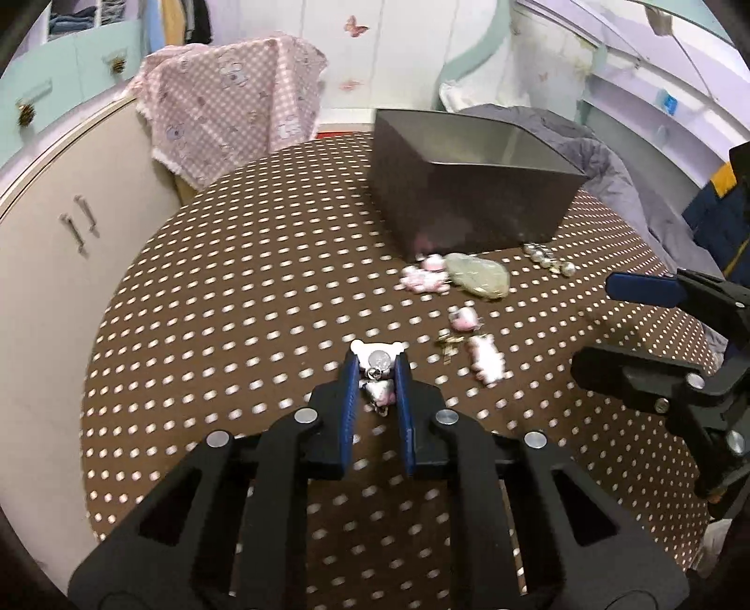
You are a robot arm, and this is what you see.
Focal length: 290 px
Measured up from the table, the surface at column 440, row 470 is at 1.7 inches.
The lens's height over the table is 4.8 inches.
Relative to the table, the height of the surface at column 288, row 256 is 0.0 inches.
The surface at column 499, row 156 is 1.3 inches above the table.
